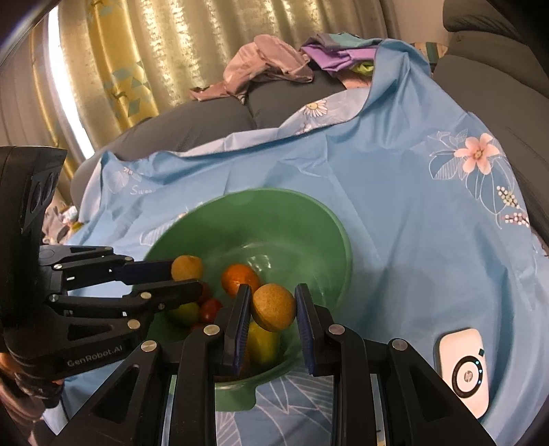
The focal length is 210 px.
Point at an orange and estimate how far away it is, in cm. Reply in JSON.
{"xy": [237, 274], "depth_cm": 20.8}
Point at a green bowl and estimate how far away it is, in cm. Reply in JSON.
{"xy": [283, 233], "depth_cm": 23.9}
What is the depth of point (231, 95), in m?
0.496
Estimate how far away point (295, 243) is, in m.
0.232
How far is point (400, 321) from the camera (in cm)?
16.4
